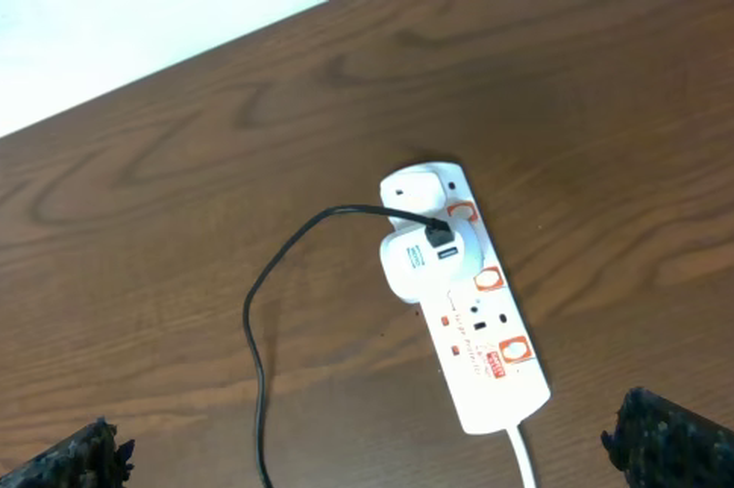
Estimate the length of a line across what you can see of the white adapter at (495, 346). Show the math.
Actual size ≈ 6.5 cm
Opposite edges: (442, 368), (527, 334)
Size in the image = √((527 - 442)² + (368 - 334)²) = 92 px
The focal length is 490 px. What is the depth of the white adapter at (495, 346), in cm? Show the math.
Depth = focal length · actual size / size in the image = 490 · 6.5 / 92 = 34.6 cm
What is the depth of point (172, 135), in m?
0.479
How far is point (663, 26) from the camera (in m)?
0.393
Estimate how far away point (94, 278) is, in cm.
46.2
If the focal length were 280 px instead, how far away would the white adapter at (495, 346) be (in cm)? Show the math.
Depth = focal length · actual size / size in the image = 280 · 6.5 / 92 = 19.8 cm
